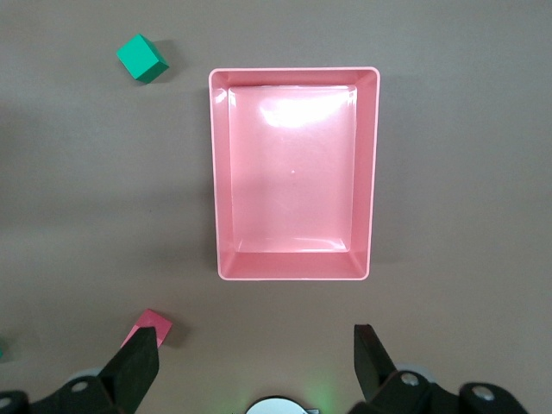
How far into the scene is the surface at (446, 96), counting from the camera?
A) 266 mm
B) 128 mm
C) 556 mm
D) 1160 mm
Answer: C
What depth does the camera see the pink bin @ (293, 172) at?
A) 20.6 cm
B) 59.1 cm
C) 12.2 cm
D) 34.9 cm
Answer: B
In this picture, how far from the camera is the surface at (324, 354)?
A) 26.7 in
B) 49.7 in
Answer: A
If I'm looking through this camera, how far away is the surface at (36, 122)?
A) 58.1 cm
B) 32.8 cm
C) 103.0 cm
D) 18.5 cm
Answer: A
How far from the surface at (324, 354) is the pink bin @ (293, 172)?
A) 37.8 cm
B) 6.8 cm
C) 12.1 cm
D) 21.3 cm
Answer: A
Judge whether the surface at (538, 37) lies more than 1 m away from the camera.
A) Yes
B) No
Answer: B
